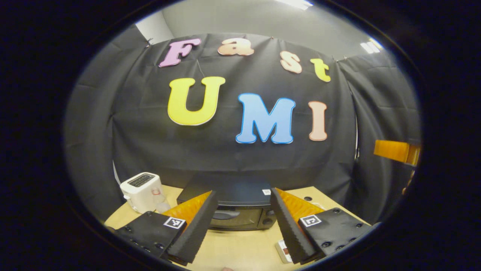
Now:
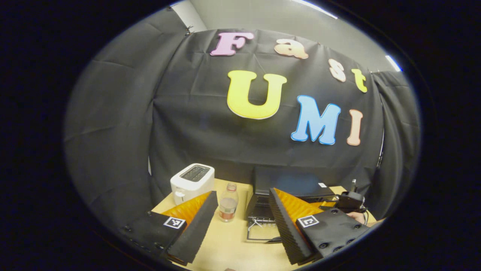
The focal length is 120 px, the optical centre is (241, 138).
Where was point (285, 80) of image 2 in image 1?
[223, 81]
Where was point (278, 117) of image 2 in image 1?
[219, 120]
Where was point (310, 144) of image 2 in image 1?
[261, 145]
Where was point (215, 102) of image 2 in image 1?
[160, 113]
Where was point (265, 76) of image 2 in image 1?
[203, 80]
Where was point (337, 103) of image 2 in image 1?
[290, 97]
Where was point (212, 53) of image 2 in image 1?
[160, 65]
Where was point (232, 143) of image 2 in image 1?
[177, 151]
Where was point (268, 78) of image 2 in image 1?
[206, 81]
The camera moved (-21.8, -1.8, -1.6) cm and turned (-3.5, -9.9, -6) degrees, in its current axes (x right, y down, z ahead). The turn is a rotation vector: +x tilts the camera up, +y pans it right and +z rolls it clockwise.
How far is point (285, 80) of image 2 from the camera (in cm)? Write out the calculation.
Same point in image 1: (223, 81)
Lens distortion: too large to triangulate
Estimated depth ≈ 62.8 cm
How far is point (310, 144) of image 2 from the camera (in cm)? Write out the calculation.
Same point in image 1: (261, 145)
Lens distortion: too large to triangulate
Estimated depth ≈ 67.9 cm
